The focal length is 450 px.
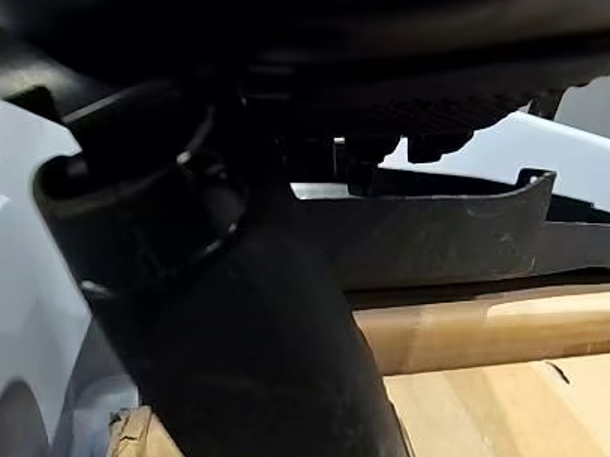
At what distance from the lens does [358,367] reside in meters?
0.08

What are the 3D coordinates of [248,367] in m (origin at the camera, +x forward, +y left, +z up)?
(0.064, 0.008, -0.020)

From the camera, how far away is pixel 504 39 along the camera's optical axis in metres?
0.05

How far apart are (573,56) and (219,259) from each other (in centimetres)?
5.2

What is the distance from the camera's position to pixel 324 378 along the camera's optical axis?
0.229ft

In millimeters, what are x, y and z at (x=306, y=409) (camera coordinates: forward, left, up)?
(69, 0, -28)

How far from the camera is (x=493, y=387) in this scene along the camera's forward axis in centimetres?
12.2

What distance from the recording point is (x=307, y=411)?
69 mm

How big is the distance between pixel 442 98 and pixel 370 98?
0.01 meters

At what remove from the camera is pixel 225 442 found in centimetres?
6.8

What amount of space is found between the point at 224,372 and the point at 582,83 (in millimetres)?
64

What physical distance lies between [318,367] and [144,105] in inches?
1.74

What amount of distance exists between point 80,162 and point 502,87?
2.23 inches

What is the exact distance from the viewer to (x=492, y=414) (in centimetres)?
11.5

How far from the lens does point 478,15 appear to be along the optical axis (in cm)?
5.1

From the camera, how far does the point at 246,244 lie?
6.1 cm

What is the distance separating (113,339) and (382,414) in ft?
0.16

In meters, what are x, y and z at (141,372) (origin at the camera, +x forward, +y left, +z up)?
(0.063, 0.022, -0.020)
